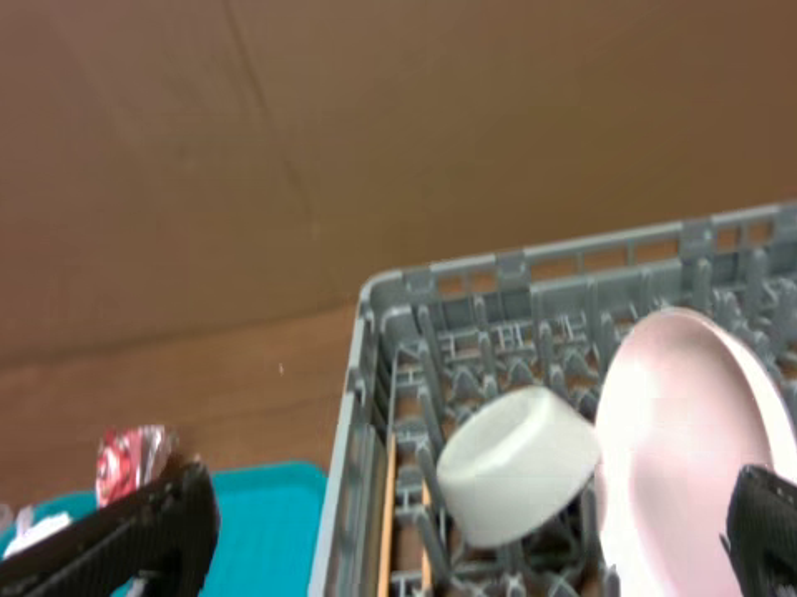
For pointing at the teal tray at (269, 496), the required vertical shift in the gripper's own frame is down.
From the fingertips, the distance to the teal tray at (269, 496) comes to 43.6 cm.
